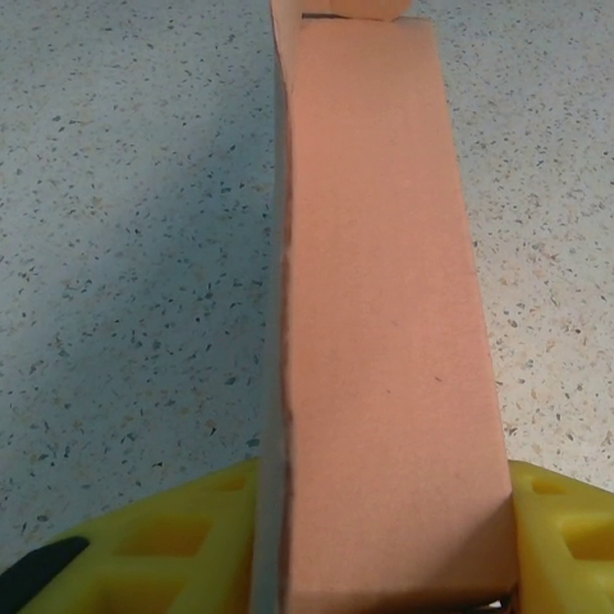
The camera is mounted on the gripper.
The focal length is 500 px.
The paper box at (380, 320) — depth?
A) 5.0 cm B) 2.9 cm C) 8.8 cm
C) 8.8 cm
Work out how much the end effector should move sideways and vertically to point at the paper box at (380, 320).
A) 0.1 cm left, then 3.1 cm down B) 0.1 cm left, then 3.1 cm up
B) 0.1 cm left, then 3.1 cm up
